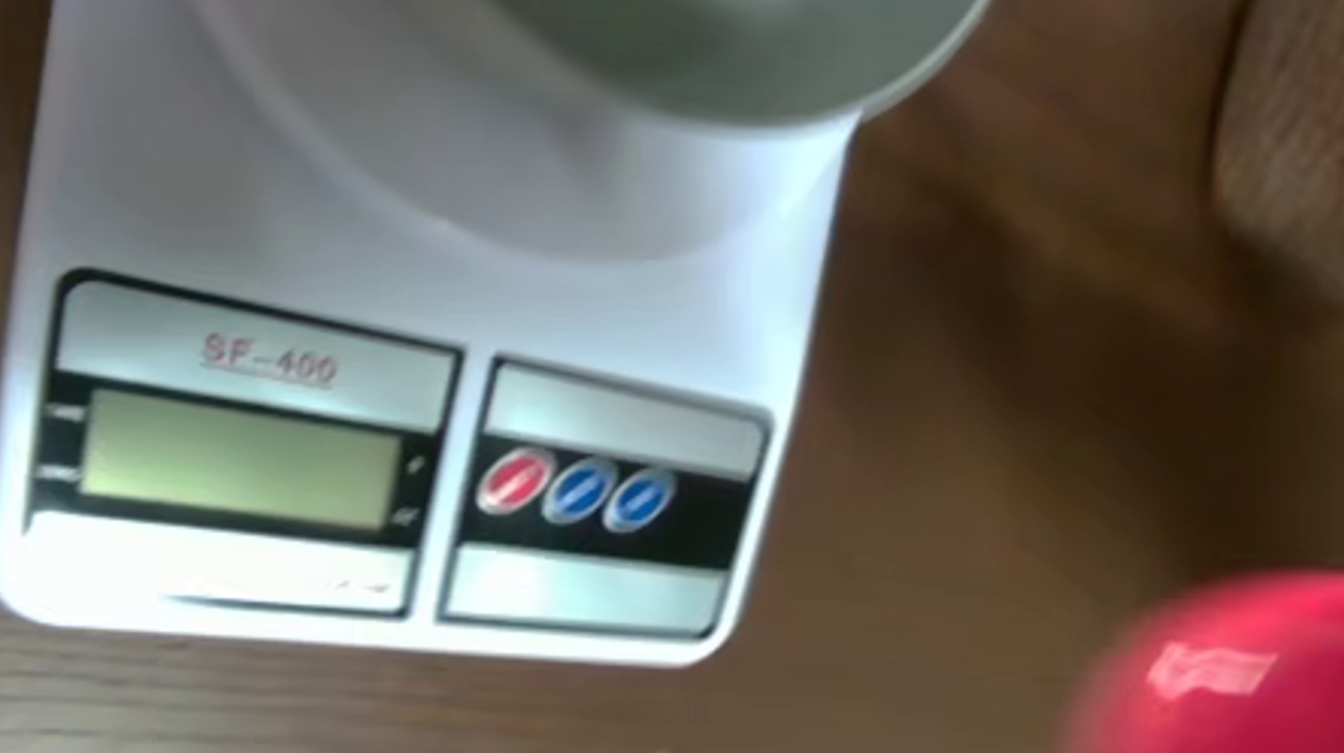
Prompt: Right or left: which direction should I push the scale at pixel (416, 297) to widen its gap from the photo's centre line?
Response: Left.

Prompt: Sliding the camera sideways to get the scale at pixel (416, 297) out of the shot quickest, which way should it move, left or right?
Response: Right.

